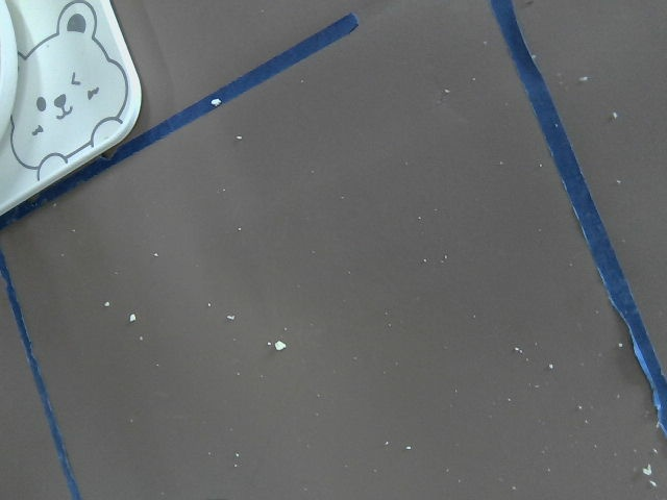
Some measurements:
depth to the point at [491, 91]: 25.4 cm.
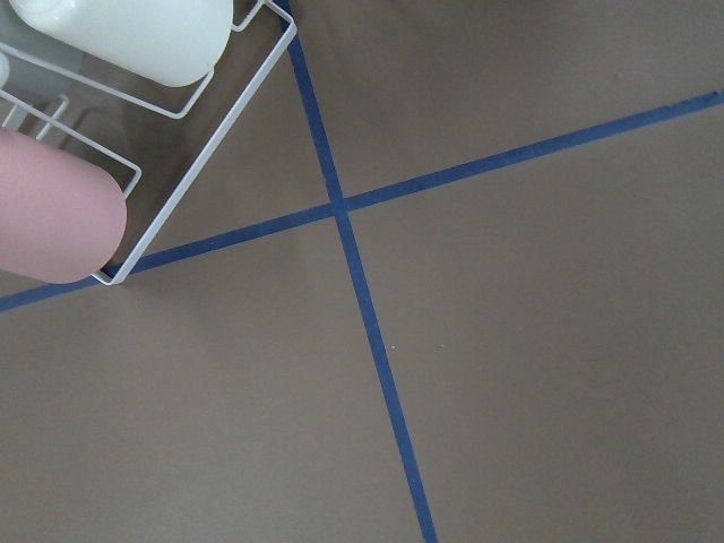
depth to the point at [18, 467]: 39.7 cm.
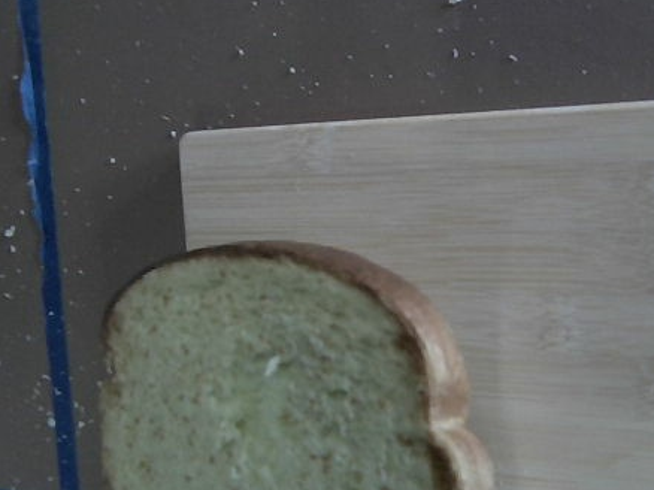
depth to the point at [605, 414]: 21.0 cm.
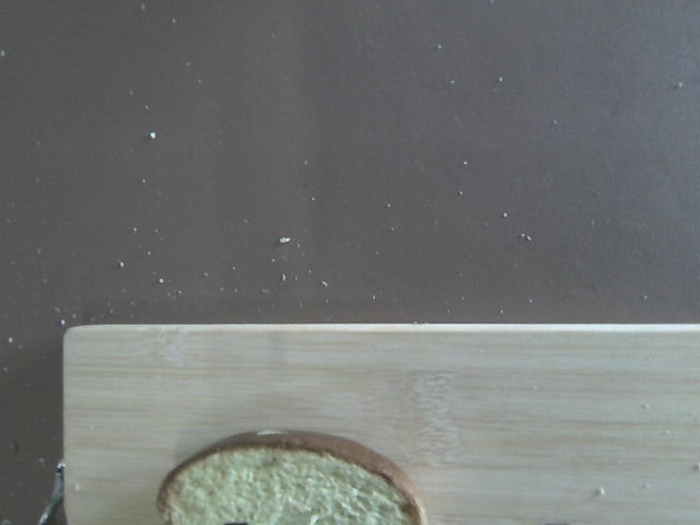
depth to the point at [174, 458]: 22.3 cm.
